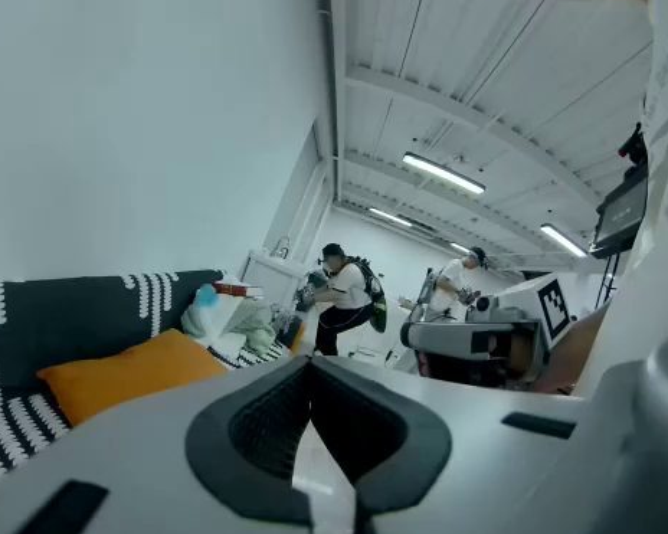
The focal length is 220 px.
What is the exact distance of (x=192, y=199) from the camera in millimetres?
859

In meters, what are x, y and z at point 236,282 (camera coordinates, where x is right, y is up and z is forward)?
(-0.647, -0.112, 1.357)

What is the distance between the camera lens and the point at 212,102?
70.8cm

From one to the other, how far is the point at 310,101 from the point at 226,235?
1.51m

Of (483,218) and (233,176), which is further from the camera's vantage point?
(483,218)

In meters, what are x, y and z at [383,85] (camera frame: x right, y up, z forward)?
(0.537, 1.769, 1.728)

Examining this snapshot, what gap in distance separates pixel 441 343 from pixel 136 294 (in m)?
0.95

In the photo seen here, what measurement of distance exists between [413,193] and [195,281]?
4226 mm

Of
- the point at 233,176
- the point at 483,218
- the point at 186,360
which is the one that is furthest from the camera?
the point at 483,218

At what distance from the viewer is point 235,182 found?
1.16m

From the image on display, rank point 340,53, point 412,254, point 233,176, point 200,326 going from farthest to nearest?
point 412,254 → point 340,53 → point 233,176 → point 200,326

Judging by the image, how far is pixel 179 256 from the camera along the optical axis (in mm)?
906

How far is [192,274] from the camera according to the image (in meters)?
1.01

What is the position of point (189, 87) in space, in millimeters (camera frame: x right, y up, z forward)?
(-532, 684, 553)

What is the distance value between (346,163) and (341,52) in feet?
8.14

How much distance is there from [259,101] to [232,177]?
498mm

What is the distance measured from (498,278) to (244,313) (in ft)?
19.85

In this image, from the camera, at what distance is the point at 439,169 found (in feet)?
8.27

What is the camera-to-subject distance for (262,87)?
3.225 feet

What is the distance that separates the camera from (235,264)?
1561mm

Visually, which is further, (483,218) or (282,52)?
(483,218)

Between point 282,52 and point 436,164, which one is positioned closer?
point 282,52

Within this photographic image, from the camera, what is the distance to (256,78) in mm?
897
